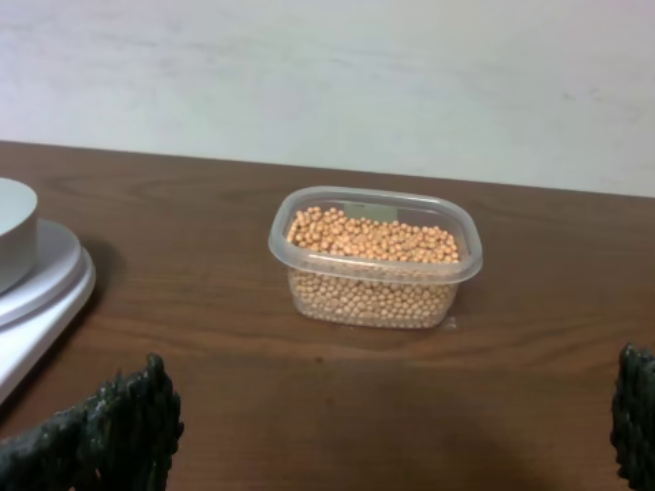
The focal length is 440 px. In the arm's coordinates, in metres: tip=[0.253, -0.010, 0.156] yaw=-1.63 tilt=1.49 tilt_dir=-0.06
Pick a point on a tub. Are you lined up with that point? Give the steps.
Tub: at (281, 246)
Going straight down, the gripper lands: below the picture
Offset right in the picture ~ -0.067 m
Offset up in the picture ~ 0.203 m
Picture right, in the arm's axes = (cos(yaw), sin(yaw)) = (cos(-1.63), sin(-1.63)) = (-0.059, -0.998)
Picture up, in the arm's axes = (-sin(yaw), cos(yaw)) = (0.998, -0.059)
Move = offset right * picture right + offset up * picture up = -0.067 * (-0.059, -0.998) + 0.203 * (0.998, -0.059) = (0.207, 0.055) m
Goal = tip + move = (0.253, -0.010) + (0.207, 0.055) = (0.460, 0.045) m
Distance to move = sqrt(0.207**2 + 0.055**2) = 0.214 m
Lined up (within 0.02 m)? 0.214 >= 0.02, so no
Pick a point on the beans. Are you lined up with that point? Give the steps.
Beans: at (378, 235)
Going straight down, the gripper lands: below the picture
Offset right in the picture ~ 0.001 m
Offset up in the picture ~ 0.266 m
Picture right, in the arm's axes = (cos(yaw), sin(yaw)) = (cos(-1.63), sin(-1.63)) = (-0.059, -0.998)
Picture up, in the arm's axes = (-sin(yaw), cos(yaw)) = (0.998, -0.059)
Move = offset right * picture right + offset up * picture up = 0.001 * (-0.059, -0.998) + 0.266 * (0.998, -0.059) = (0.265, -0.017) m
Goal = tip + move = (0.253, -0.010) + (0.265, -0.017) = (0.518, -0.027) m
Distance to move = sqrt(0.265**2 + (-0.017)**2) = 0.266 m
Lined up (within 0.02 m)? 0.266 >= 0.02, so no
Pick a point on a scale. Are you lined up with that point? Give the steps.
Scale: at (29, 317)
Going straight down, the gripper lands: below the picture
Offset right in the picture ~ -0.222 m
Offset up in the picture ~ 0.156 m
Picture right, in the arm's axes = (cos(yaw), sin(yaw)) = (cos(-1.63), sin(-1.63)) = (-0.059, -0.998)
Picture up, in the arm's axes = (-sin(yaw), cos(yaw)) = (0.998, -0.059)
Move = offset right * picture right + offset up * picture up = -0.222 * (-0.059, -0.998) + 0.156 * (0.998, -0.059) = (0.169, 0.212) m
Goal = tip + move = (0.253, -0.010) + (0.169, 0.212) = (0.422, 0.202) m
Distance to move = sqrt(0.169**2 + 0.212**2) = 0.271 m
Lined up (within 0.02 m)? 0.271 >= 0.02, so no
